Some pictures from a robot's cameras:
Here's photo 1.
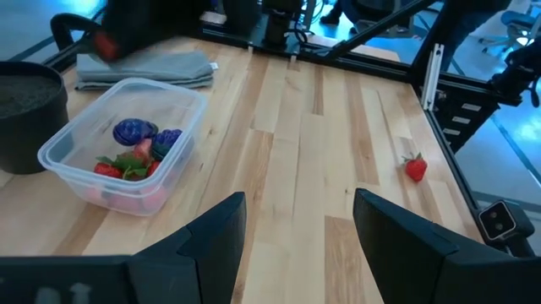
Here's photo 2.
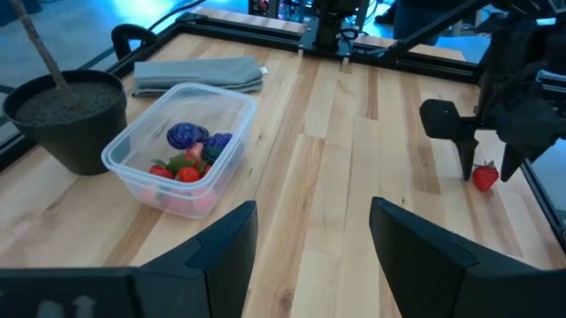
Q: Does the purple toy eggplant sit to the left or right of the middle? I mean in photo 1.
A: left
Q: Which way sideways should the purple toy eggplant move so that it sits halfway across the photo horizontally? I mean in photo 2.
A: right
